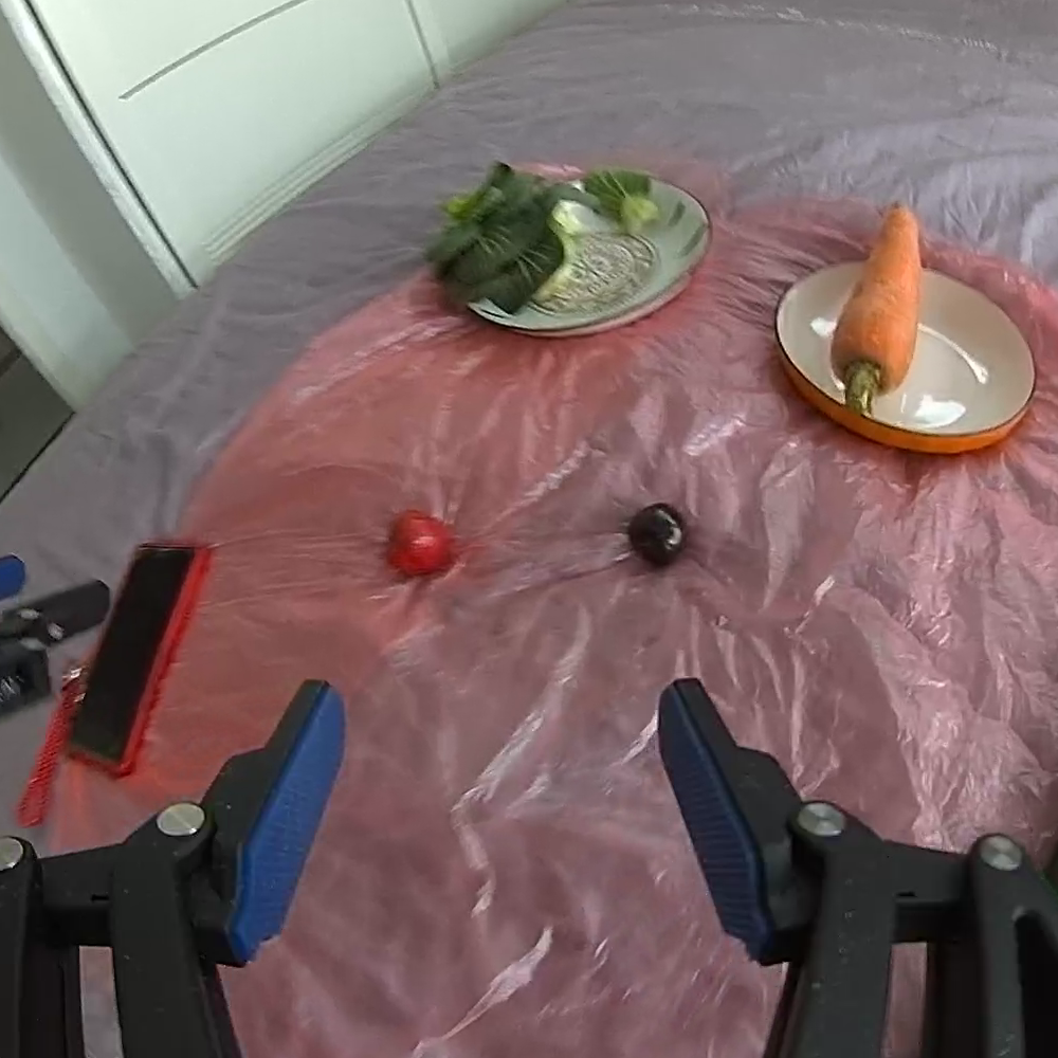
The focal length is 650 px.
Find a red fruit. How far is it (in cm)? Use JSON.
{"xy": [422, 545], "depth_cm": 32.7}
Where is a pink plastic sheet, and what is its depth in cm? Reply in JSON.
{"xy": [505, 989], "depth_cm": 21.1}
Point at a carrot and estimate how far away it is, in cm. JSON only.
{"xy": [875, 340], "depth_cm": 29.6}
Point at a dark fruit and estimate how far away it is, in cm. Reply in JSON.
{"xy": [657, 535], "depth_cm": 30.0}
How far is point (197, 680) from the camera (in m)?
0.340
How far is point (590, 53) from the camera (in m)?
0.720
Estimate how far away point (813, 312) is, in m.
0.358
